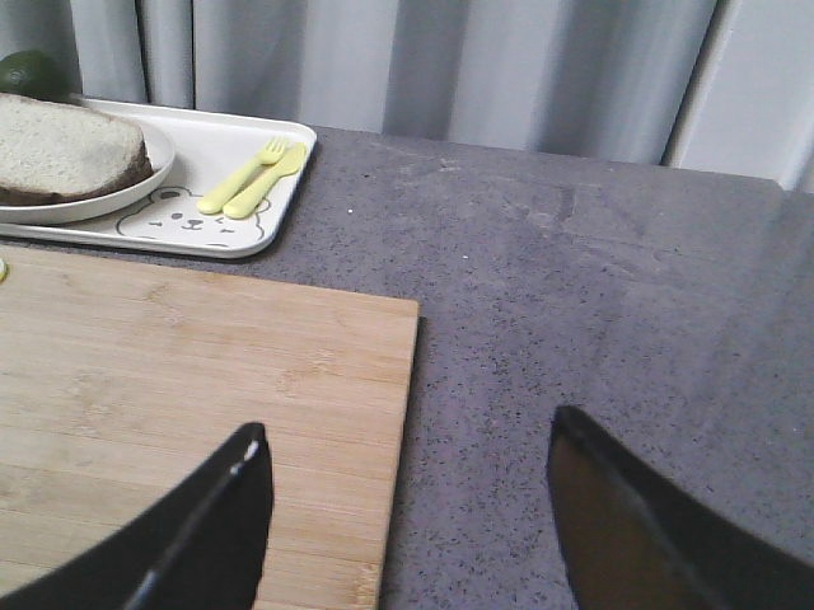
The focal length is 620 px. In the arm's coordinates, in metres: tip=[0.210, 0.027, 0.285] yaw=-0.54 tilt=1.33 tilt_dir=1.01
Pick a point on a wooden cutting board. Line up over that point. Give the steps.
Wooden cutting board: pixel (134, 362)
Going straight down, the gripper lands: below the image
Gap right in the image ≈ -0.150 m
Gap up in the image ≈ 0.198 m
Image right, in the arm's axes = (cos(yaw), sin(yaw)) = (cos(-0.54), sin(-0.54)) = (0.858, -0.514)
Image up, in the arm's axes = (-sin(yaw), cos(yaw)) = (0.514, 0.858)
Move = gap right * image right + gap up * image up = -0.150 * (0.858, -0.514) + 0.198 * (0.514, 0.858) = (-0.027, 0.247) m
New position = tip + move = (0.210, 0.027) + (-0.027, 0.247) = (0.183, 0.274) m
Length of the move = sqrt((-0.027)^2 + 0.247^2) = 0.248 m
Lined up already (within 0.02 m)? 0.248 >= 0.02, so no
